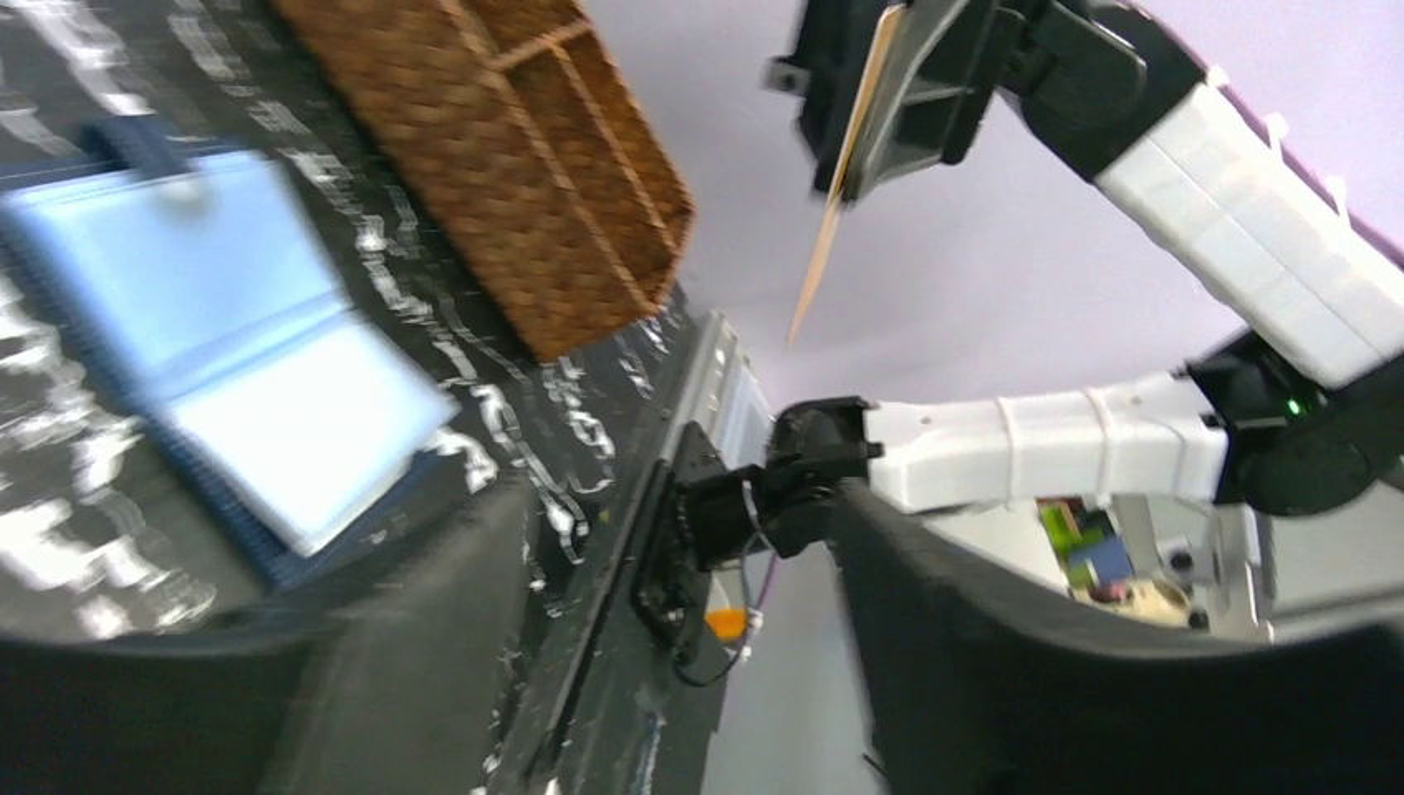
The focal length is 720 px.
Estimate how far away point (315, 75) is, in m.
0.347
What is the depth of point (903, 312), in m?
0.715
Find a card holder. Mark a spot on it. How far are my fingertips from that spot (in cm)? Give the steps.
Where the fingertips would meet: at (677, 490), depth ~ 14.9 cm
Card holder: at (173, 260), depth ~ 23.7 cm
Forward = object depth - fingertip depth = 23.7 - 14.9 = 8.8 cm
Right of the fingertips ~ -17.1 cm
Down from the fingertips ~ -6.6 cm
Straight-line distance = sqrt(forward**2 + right**2 + down**2) = sqrt(8.8**2 + (-17.1)**2 + (-6.6)**2) = 20.3 cm
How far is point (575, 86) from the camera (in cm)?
42.1
